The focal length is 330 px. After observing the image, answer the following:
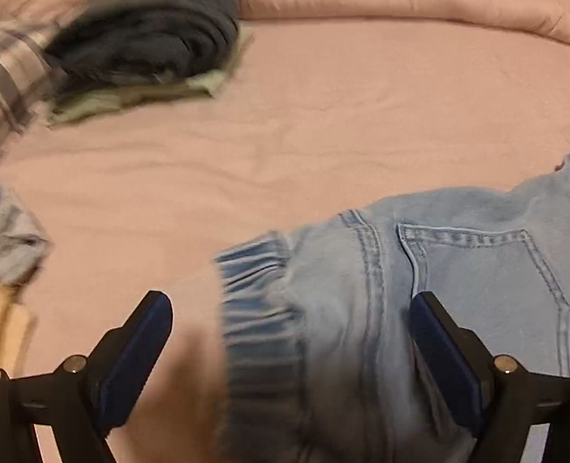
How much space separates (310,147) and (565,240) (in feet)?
0.578

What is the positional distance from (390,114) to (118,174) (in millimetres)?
212

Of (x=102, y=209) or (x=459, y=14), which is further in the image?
(x=459, y=14)

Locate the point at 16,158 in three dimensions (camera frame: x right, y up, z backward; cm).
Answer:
(-28.1, 6.9, -25.5)

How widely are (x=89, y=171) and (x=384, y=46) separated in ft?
1.080

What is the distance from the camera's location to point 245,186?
20.1 cm

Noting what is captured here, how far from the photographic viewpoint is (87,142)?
0.840 ft

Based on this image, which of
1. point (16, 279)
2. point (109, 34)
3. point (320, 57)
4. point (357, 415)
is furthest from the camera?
point (320, 57)

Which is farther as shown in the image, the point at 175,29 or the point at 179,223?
the point at 175,29

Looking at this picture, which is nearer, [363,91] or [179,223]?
[179,223]

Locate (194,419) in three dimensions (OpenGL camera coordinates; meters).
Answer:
(-0.038, -0.081, -0.122)

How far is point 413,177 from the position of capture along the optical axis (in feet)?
0.633

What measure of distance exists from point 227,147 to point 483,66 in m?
0.301

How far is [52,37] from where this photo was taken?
219mm

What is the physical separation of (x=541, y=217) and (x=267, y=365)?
170 millimetres

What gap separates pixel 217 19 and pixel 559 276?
1.069 feet

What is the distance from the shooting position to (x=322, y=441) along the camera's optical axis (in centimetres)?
10.1

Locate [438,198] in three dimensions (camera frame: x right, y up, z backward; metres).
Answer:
(0.082, 0.017, -0.164)

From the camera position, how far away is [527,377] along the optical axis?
0.058 metres

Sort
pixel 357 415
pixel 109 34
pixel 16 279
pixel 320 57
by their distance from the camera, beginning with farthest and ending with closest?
pixel 320 57
pixel 109 34
pixel 16 279
pixel 357 415

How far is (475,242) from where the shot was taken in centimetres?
14.5

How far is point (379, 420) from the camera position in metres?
0.101

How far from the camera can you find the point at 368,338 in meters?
0.113
